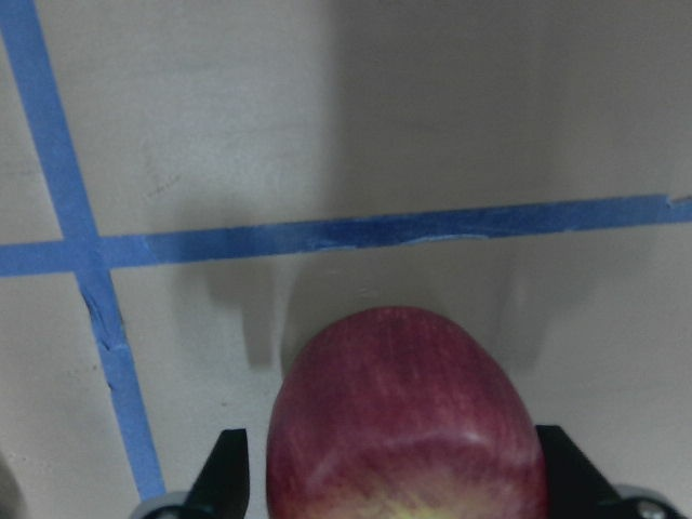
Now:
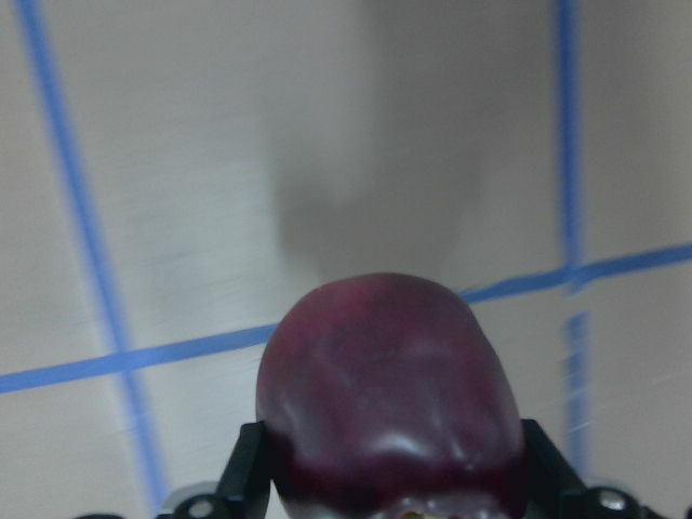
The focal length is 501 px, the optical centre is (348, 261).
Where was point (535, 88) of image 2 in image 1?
out of view
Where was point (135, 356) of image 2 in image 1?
[100, 247]
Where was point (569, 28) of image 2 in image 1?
out of view
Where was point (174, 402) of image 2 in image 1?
[165, 334]
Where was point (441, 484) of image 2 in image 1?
moved
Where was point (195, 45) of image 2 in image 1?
out of view
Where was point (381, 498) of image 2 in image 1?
moved
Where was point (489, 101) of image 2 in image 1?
out of view
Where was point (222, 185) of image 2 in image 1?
out of view
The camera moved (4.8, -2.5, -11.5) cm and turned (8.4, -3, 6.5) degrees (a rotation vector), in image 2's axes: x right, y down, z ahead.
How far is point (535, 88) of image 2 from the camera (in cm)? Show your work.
In image 1: out of view, so can't triangulate
Depth ~ 24.3 cm
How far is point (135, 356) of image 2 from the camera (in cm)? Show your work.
In image 1: (100, 247)
Lens distortion: small
Without the rotation = (100, 247) rotated by (-8.4, 3, -6.5) degrees = (134, 346)
Shift in y = 346 - 356 = -10 px
Pixels from centre = 346 - 261 = 85 px
Depth = (focal length * move down - pixels from centre * move ahead) / shift = (501 * (-2.5) - 85 * (-11.5)) / (-10) = (-1252.5 - (-977.5)) / (-10) = -275 / (-10) = 27.5 cm
